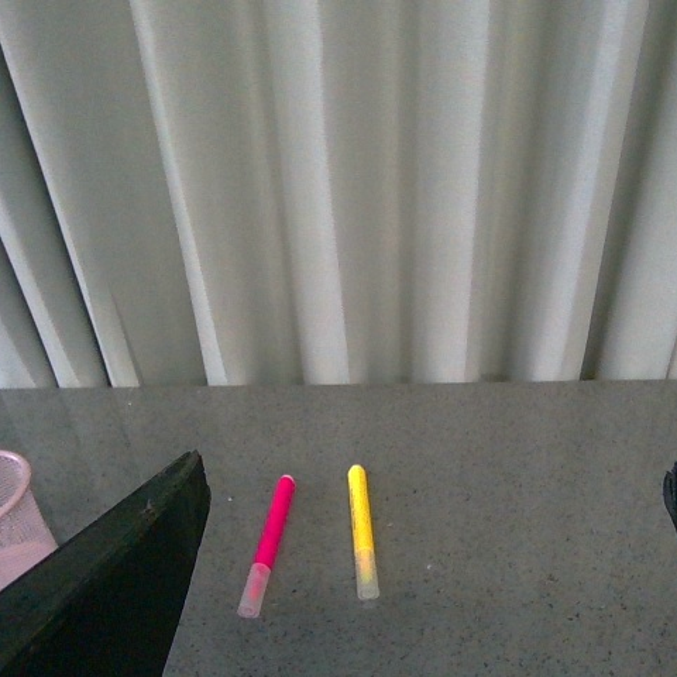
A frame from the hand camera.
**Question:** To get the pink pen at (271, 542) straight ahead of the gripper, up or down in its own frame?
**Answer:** down

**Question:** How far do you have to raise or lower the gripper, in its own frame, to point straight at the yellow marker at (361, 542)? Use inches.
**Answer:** down 11.3 inches

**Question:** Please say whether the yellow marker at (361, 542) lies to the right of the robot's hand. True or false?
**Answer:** false

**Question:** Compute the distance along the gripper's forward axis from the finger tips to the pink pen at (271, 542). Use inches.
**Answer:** 9.1 inches

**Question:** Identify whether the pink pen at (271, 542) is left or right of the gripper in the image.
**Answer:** left

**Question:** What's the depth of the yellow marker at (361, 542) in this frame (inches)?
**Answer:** 17.4 inches

